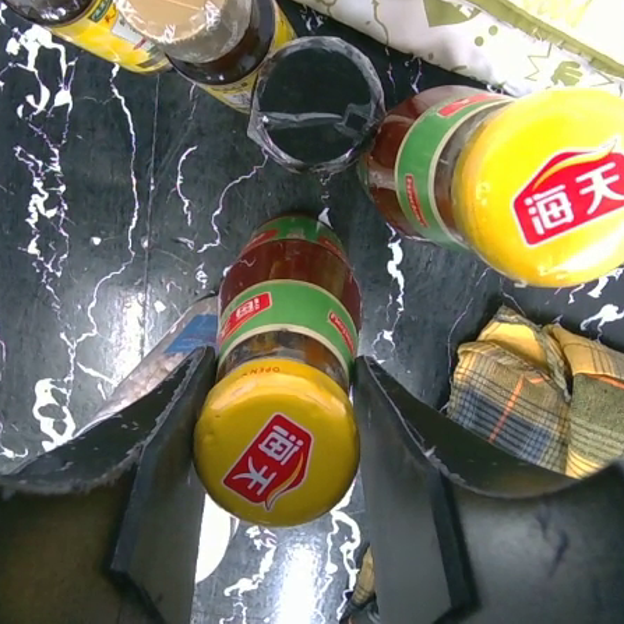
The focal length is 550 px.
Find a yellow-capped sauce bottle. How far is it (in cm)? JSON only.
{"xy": [545, 183], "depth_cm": 8.7}
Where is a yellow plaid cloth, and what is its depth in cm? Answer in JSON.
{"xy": [570, 404], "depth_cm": 25.5}
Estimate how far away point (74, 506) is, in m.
0.05
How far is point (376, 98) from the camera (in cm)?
16.5
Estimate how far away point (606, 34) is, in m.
0.21
